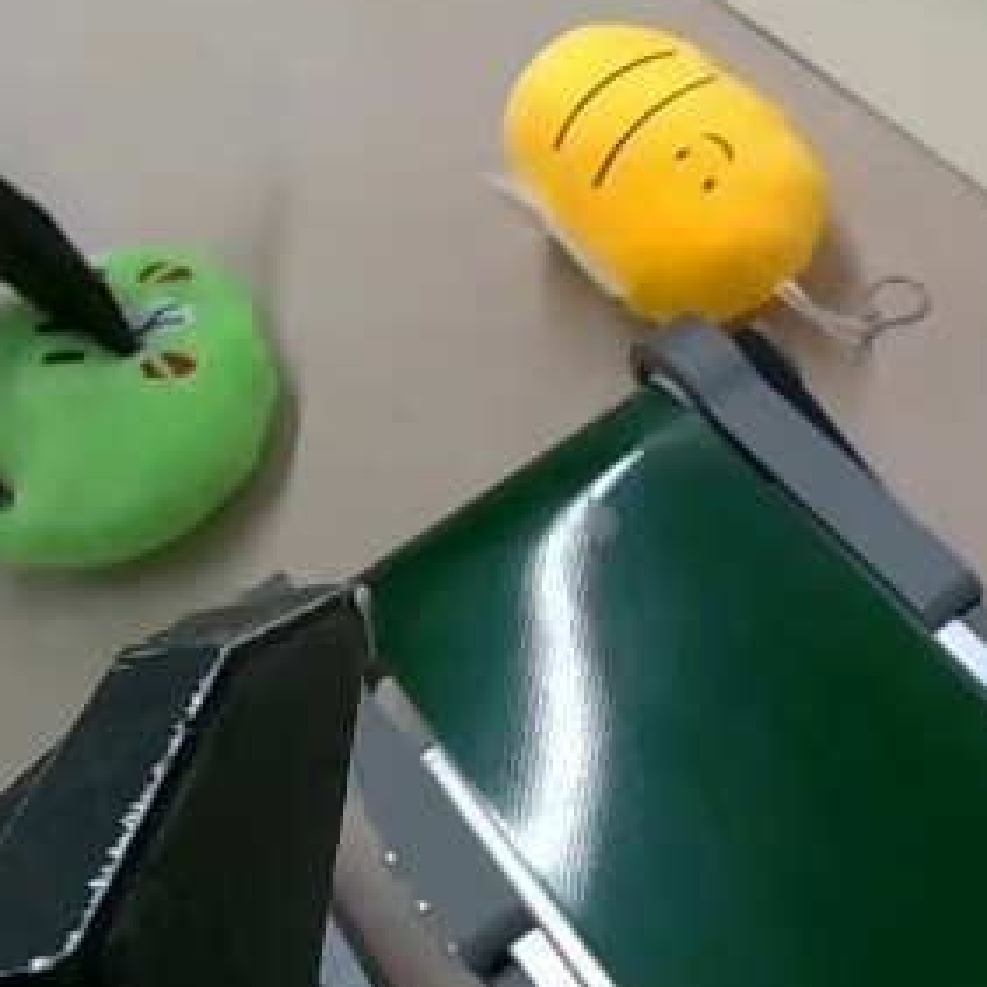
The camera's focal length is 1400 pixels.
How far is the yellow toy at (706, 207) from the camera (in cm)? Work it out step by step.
Physical span ≈ 6.1 cm
Edge pixels: (614, 296), (792, 127)
Apparent span = √((792 - 614)² + (296 - 127)²) = 245 px
Depth = focal length × physical span / apparent span = 1400 × 6.1 / 245 = 34.9 cm
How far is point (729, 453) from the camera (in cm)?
26.3
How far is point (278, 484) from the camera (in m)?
0.36
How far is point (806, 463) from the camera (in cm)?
25.6
